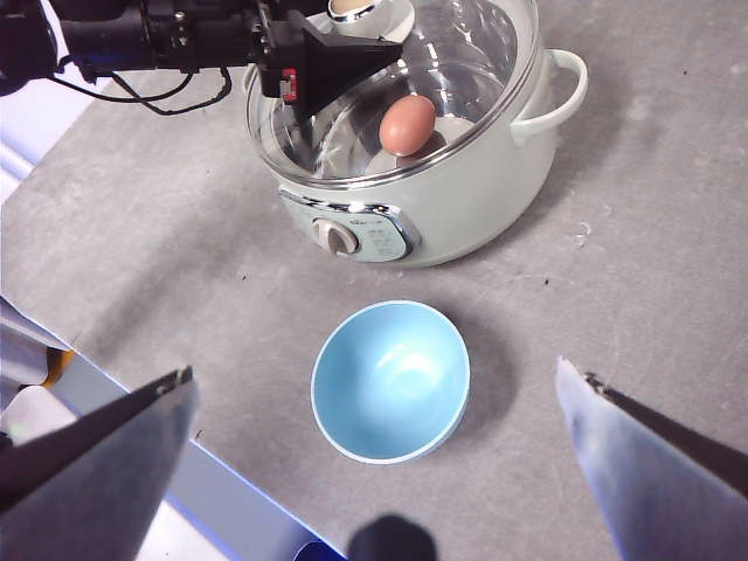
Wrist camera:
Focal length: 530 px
Query: sideways and vertical correction to aim the gripper at the lid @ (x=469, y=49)? Round it.
Result: 0.08 m right, 0.09 m up
Query: sideways and vertical correction to aim the gripper at the brown egg @ (x=406, y=127)? Round it.
Result: 0.02 m right, 0.03 m up
Query: Which way, and how far, should the hand shift sideways to be centered on the pot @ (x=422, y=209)? Round it.
Result: 0.03 m right
Query: Determine how far the end effector tips are from the bowl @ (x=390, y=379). Round it.
Result: 0.29 m
Query: What is the projected distance from the fingertips to the brown egg @ (x=406, y=127) along the approach direction? Round it.
Result: 0.35 m
Query: Estimate how much forward motion is left before the fingertips draw even with the pot. Round it.
Result: 0.26 m
Query: How far should I advance the hand so its fingertips are level with the lid? Round it.
Result: 0.40 m
